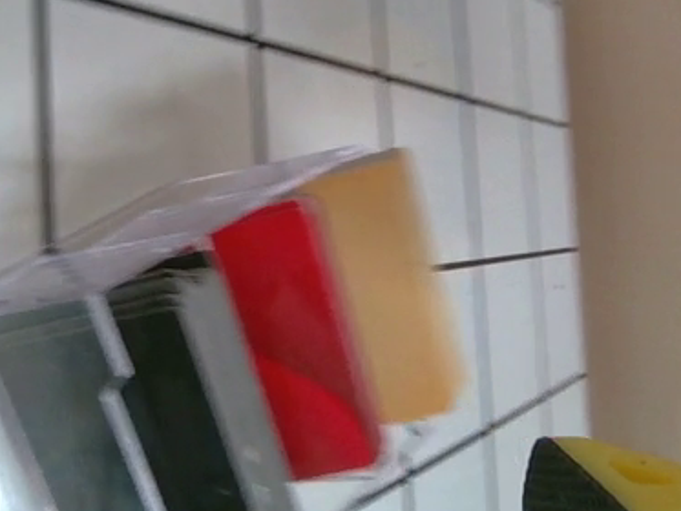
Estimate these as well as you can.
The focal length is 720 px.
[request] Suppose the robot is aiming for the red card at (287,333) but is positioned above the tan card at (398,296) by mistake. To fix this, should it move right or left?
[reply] left
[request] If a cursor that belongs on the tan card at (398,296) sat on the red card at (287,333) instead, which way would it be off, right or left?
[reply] left
